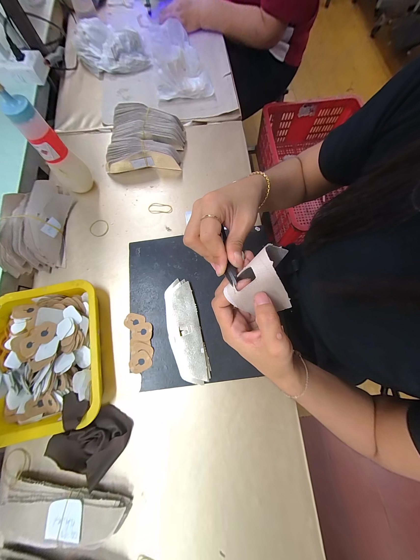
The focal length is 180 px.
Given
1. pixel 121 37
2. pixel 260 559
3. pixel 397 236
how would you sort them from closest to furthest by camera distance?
pixel 397 236 → pixel 260 559 → pixel 121 37

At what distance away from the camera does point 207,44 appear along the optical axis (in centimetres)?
59.4

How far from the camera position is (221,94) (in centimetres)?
54.1

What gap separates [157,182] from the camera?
0.476m

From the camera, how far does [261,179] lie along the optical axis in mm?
243

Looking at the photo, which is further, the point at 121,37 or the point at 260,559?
the point at 121,37

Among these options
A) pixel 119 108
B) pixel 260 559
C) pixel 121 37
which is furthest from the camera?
pixel 121 37

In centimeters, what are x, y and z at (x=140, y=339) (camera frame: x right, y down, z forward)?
(-13.1, 11.2, 35.0)

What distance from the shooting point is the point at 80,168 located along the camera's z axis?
41.4 centimetres

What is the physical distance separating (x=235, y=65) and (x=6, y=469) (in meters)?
1.210

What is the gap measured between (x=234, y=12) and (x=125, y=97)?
0.436 meters

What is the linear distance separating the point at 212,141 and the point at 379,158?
1.483 ft

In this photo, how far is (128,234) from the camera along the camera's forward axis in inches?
17.31

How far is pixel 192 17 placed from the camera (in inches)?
23.33

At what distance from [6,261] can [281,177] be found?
54.7 centimetres

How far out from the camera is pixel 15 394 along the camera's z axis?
0.335m

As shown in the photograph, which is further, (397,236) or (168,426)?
(168,426)

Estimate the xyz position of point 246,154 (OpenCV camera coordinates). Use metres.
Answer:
(0.100, -0.340, 0.502)

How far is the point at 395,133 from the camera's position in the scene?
18.2 centimetres

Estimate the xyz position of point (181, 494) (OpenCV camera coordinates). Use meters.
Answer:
(-0.048, 0.362, 0.312)

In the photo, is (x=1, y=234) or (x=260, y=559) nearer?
(x=260, y=559)

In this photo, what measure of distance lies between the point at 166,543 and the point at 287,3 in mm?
1263

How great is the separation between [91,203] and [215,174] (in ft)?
1.064
